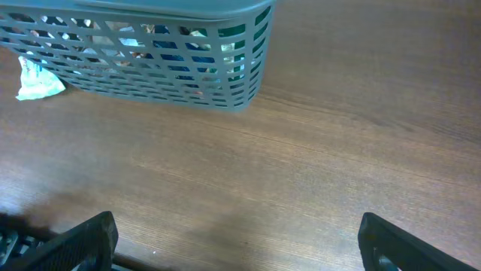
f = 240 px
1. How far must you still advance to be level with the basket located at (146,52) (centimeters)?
The forward offset of the basket located at (146,52) from the gripper's fingertips along the approach axis is 20.9 cm.
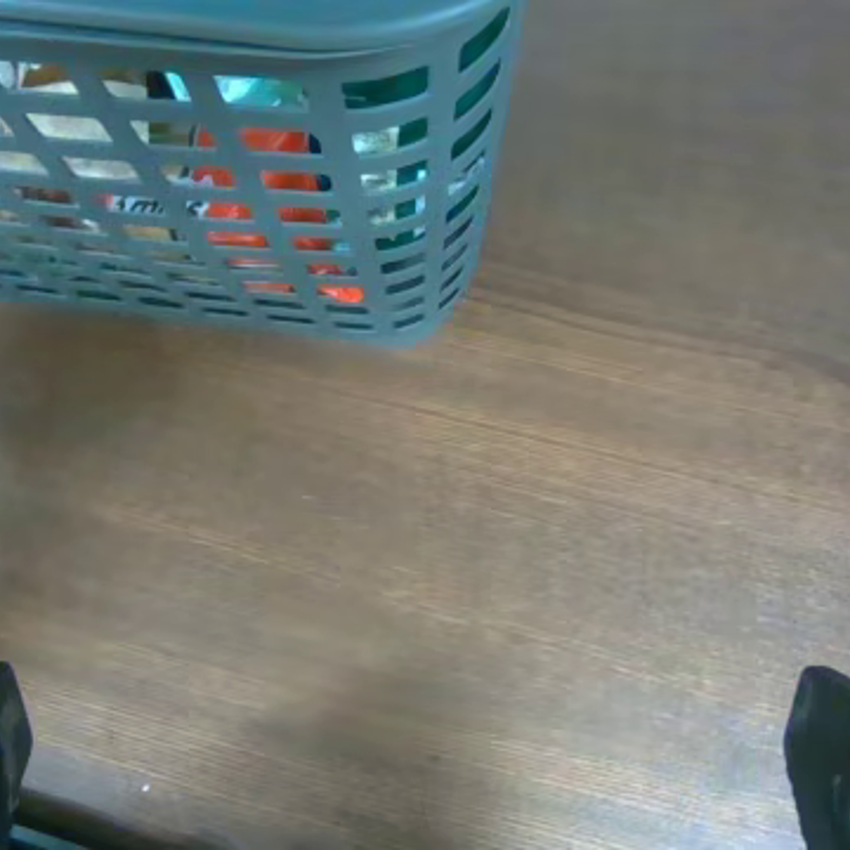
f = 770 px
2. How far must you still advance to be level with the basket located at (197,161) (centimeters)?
The forward offset of the basket located at (197,161) from the gripper's fingertips along the approach axis is 20.1 cm.
